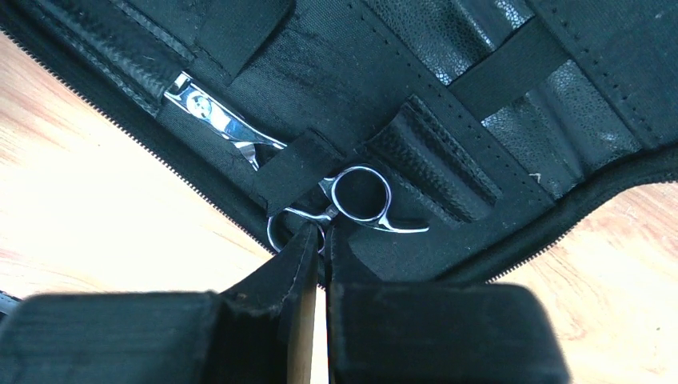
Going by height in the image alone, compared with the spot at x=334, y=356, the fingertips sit higher.
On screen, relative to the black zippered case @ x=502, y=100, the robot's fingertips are lower.
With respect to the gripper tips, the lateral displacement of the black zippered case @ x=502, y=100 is 6.2 centimeters to the right.
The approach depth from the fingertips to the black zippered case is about 1.6 centimeters.
